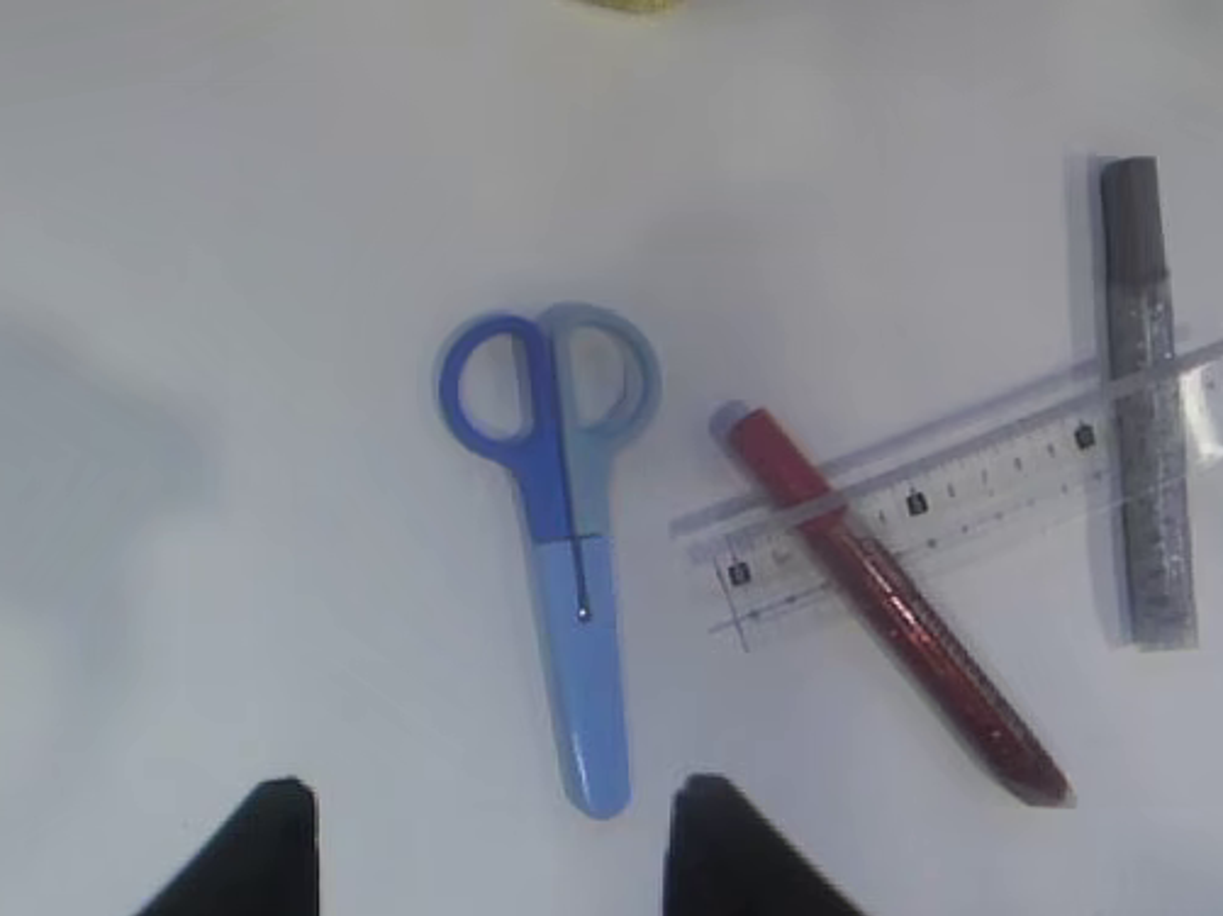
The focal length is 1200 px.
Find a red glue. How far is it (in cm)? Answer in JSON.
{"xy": [888, 612], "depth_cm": 29.6}
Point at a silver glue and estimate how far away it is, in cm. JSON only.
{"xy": [1148, 403], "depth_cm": 31.3}
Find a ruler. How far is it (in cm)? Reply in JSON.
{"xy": [985, 488], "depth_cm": 30.2}
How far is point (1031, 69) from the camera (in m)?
0.32
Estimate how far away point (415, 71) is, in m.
0.28
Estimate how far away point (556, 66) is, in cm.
28.9
